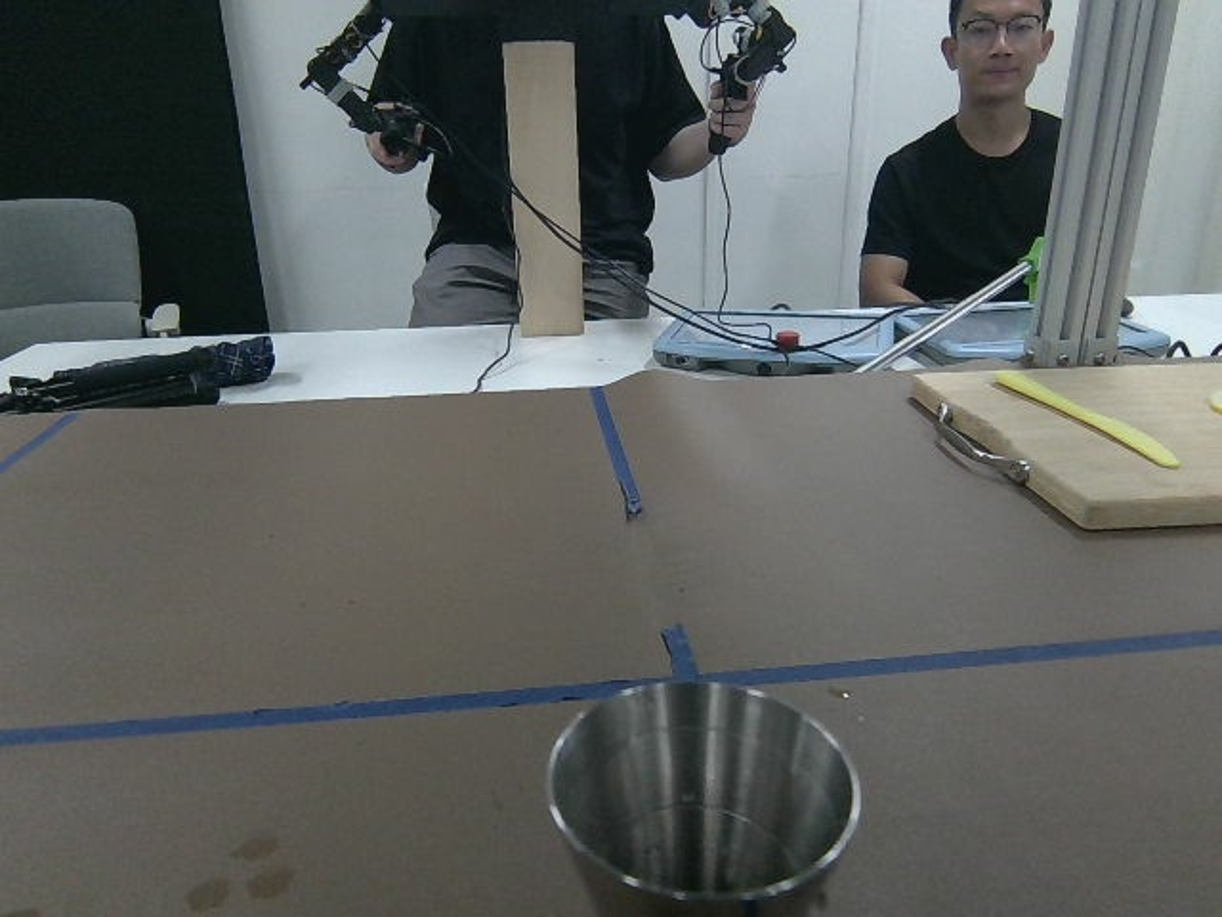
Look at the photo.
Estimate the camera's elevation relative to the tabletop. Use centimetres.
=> 21.3 centimeters
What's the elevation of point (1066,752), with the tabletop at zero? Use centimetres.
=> 0.0 centimeters
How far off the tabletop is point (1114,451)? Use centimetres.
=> 2.0 centimeters
